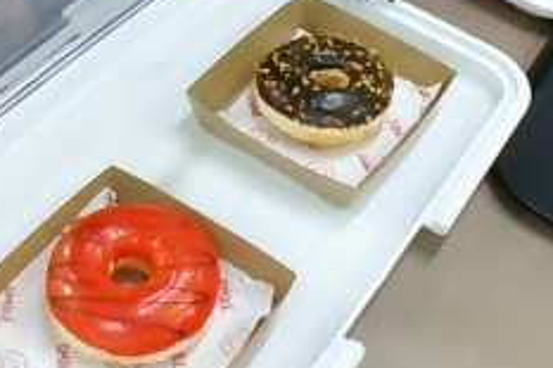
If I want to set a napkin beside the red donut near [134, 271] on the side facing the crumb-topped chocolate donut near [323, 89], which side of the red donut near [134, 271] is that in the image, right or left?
Right
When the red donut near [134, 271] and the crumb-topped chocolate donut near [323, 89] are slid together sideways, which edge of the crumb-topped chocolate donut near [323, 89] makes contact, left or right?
Left
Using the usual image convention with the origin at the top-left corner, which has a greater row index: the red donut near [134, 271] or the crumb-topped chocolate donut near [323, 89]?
The red donut
